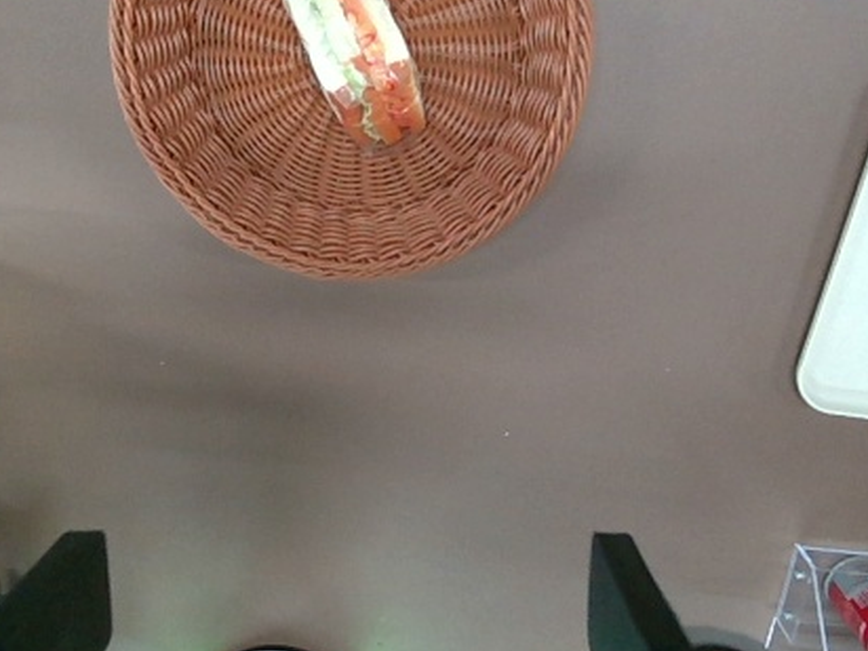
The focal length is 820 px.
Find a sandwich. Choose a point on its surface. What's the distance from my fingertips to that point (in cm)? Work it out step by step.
Where the fingertips would meet: at (355, 544), depth ≈ 16.3 cm
Sandwich: at (346, 26), depth ≈ 44.3 cm
Ahead = object depth − fingertip depth = 44.3 − 16.3 = 28.0 cm
Right of the fingertips ≈ -2.6 cm
Down from the fingertips ≈ -19.2 cm
Straight-line distance = √(ahead² + right² + down²) = √(28.0² + (-2.6)² + (-19.2)²) = 34.0 cm
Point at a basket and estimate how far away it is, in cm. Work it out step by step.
Position in the image: (201, 81)
Opposite edges: (110, 28), (590, 28)
Apparent size = 590 − 110 = 480 px
Real size ≈ 29.1 cm
Depth = focal length × real size / apparent size = 820 × 29.1 / 480 = 49.7 cm
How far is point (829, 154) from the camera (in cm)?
56.0
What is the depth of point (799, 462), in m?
0.64
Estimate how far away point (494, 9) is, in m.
0.53
